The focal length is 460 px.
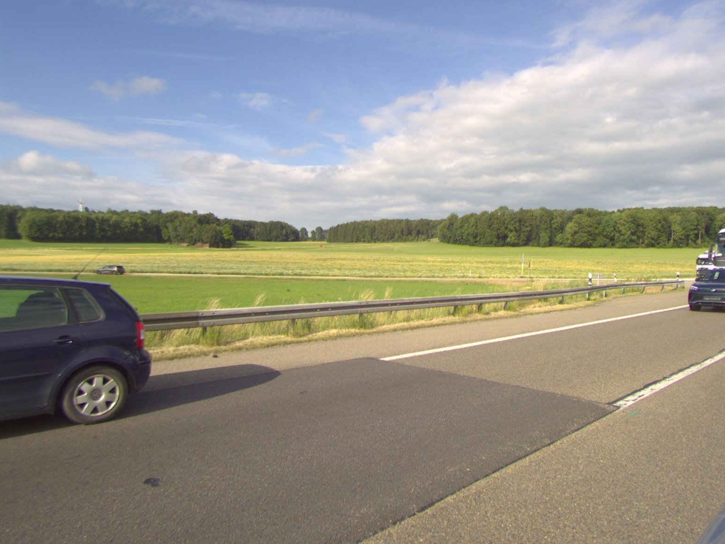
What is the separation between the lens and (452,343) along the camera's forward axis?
382 inches

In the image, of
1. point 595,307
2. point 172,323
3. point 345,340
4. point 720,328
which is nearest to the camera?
point 172,323

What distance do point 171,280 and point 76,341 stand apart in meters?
66.5

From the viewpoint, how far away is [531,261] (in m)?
59.2

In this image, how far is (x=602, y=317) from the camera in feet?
47.6

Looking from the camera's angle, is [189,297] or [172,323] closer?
[172,323]

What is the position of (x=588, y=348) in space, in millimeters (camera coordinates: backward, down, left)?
(-8806, 1424, -4375)

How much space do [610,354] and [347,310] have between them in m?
5.73

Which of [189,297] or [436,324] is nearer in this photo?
[436,324]

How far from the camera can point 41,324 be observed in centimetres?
437

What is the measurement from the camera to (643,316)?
15038 millimetres

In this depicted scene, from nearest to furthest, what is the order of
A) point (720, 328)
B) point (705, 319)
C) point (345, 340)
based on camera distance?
1. point (345, 340)
2. point (720, 328)
3. point (705, 319)

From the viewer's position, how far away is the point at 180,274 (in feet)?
250

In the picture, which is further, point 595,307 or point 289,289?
point 289,289

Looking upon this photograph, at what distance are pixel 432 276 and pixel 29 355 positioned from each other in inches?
2734

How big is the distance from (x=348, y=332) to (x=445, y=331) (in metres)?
2.39

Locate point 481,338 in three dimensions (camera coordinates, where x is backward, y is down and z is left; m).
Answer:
(-10.27, 1.44, -2.67)

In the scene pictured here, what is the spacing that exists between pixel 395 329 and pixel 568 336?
4050mm

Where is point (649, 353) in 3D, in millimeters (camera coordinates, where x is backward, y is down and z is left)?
(-8219, 1409, -5202)

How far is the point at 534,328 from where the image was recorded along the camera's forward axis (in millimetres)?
12048

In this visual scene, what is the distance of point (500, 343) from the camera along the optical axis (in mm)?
9484

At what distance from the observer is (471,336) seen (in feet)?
34.9

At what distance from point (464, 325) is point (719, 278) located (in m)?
12.0
